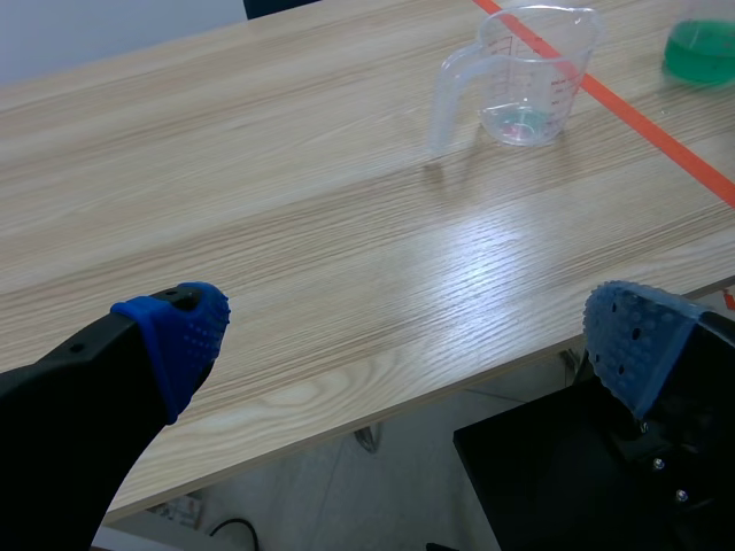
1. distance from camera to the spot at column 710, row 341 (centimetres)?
7.7 centimetres
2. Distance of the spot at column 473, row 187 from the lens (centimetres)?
37.7 centimetres
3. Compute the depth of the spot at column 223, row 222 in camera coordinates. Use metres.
0.386 metres
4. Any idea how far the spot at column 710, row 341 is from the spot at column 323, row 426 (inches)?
9.0 inches
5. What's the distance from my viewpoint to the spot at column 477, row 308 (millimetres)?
309 millimetres
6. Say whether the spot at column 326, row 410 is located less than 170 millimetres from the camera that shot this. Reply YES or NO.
NO
